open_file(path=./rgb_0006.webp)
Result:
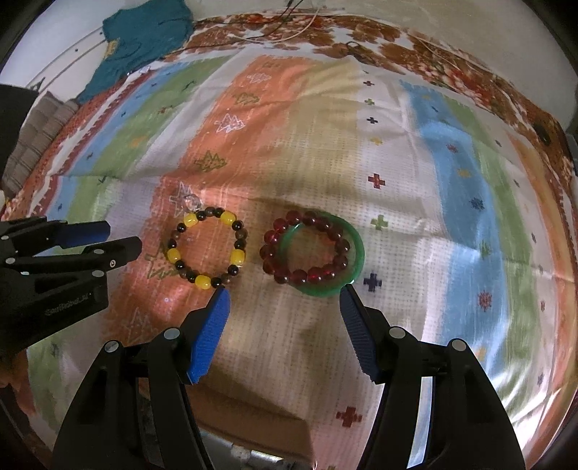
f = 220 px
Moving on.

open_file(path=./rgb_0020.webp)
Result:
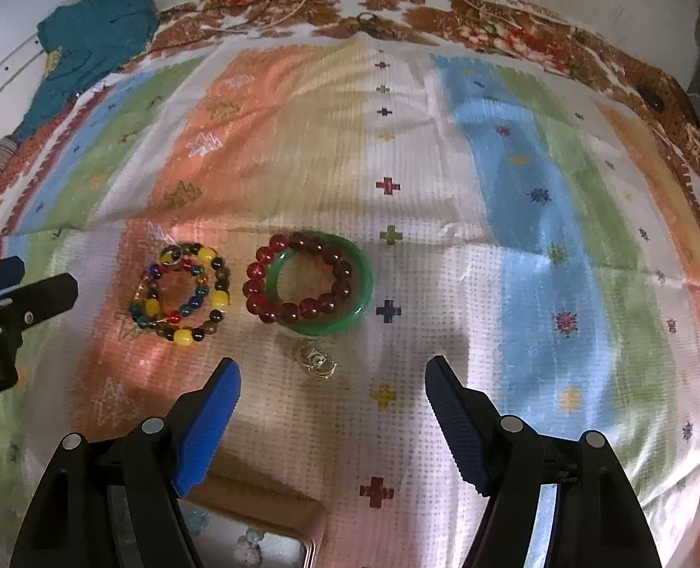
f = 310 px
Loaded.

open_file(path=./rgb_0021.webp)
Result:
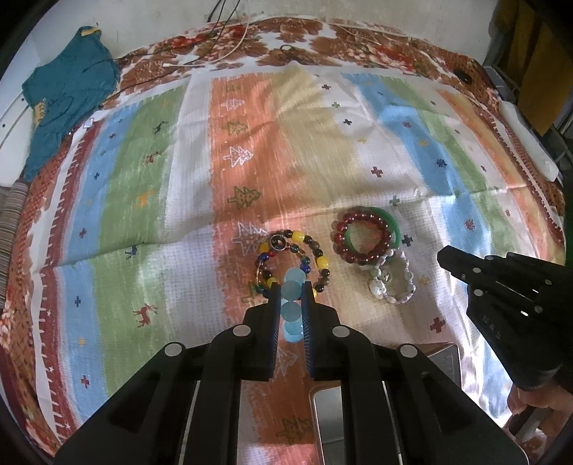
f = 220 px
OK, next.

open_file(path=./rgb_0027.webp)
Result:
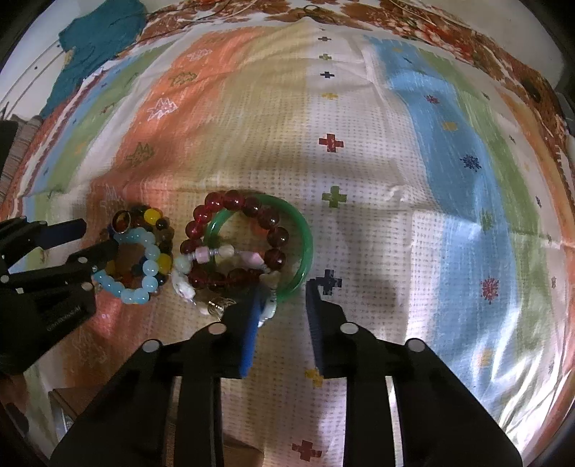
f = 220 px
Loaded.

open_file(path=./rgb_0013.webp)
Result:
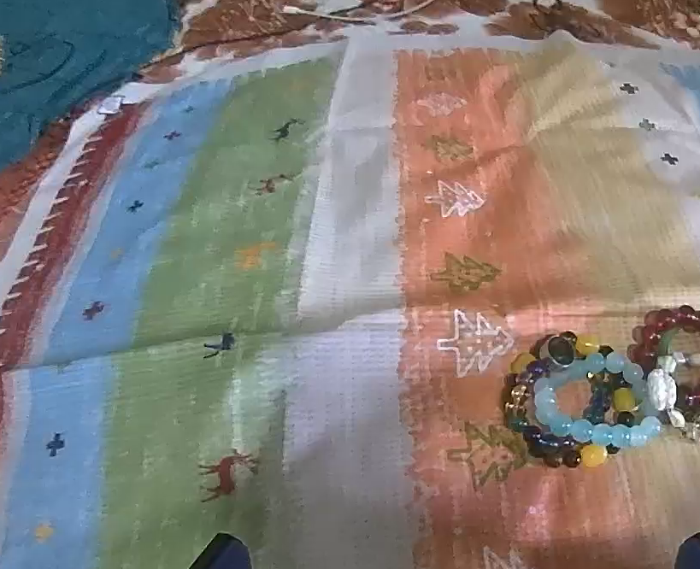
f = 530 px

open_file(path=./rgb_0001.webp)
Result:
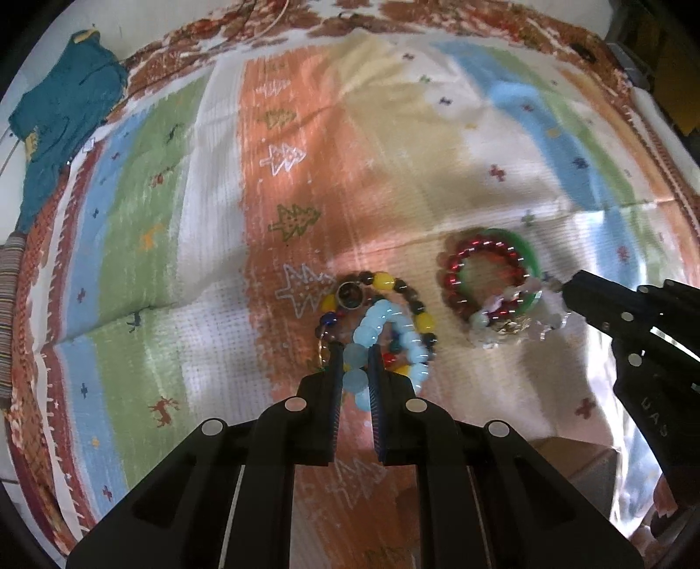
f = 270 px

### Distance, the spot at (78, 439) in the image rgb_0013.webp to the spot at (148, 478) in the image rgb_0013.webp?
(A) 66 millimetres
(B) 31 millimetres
(A) 66 millimetres

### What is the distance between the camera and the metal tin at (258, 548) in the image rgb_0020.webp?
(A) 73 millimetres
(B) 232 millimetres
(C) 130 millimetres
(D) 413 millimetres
(C) 130 millimetres

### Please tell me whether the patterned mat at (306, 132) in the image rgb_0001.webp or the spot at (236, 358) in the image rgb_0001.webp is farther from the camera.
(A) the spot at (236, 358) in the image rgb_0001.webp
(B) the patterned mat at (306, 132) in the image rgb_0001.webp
(B) the patterned mat at (306, 132) in the image rgb_0001.webp

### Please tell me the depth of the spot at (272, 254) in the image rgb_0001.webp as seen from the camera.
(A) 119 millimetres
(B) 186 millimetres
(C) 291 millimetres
(B) 186 millimetres

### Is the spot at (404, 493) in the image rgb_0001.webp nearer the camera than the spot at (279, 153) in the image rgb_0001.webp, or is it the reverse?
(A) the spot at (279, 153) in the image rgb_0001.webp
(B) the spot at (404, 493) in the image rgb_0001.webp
(B) the spot at (404, 493) in the image rgb_0001.webp

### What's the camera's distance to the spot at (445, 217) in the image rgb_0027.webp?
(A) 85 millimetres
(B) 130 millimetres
(B) 130 millimetres

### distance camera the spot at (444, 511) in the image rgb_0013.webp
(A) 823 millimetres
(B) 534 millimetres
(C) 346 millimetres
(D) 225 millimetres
(D) 225 millimetres

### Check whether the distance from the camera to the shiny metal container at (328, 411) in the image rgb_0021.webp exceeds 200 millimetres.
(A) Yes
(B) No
(B) No

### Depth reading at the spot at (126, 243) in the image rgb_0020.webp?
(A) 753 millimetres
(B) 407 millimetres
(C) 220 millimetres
(C) 220 millimetres

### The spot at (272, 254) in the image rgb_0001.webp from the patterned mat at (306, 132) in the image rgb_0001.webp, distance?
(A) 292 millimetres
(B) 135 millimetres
(B) 135 millimetres

